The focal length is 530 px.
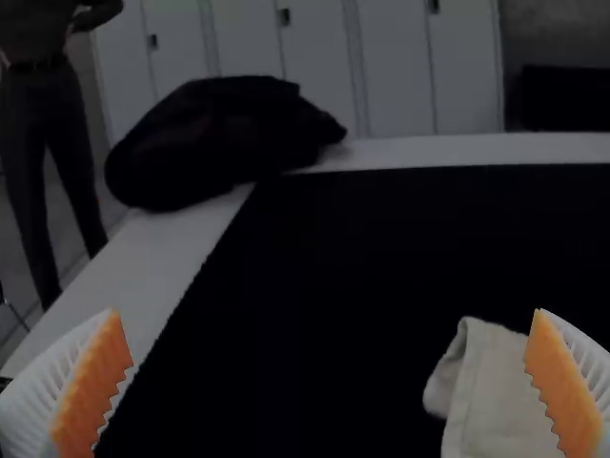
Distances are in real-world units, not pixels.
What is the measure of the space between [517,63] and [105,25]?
3.172 metres

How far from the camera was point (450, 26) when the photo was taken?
3.203 m

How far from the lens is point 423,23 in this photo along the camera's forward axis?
3.217 metres

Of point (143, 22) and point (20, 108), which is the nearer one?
point (20, 108)

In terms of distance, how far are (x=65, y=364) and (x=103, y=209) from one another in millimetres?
3499

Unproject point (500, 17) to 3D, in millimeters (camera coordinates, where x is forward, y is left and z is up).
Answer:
(3382, -1239, 1630)

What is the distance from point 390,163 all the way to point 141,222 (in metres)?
0.460

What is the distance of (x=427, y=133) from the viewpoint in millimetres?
3557

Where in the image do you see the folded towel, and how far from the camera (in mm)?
(501, 397), 318 mm

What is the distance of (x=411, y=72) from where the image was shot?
11.074 ft

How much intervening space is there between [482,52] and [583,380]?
355.0cm

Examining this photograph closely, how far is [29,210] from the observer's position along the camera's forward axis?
1699mm

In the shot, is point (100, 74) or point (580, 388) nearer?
point (580, 388)

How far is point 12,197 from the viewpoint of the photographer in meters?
1.664

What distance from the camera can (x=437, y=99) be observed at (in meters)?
3.444

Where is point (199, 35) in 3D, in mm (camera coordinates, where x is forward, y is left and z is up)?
(3387, 952, 1443)

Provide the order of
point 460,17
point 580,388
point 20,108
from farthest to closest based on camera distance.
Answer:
point 460,17 > point 20,108 > point 580,388

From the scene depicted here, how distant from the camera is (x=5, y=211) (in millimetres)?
3346
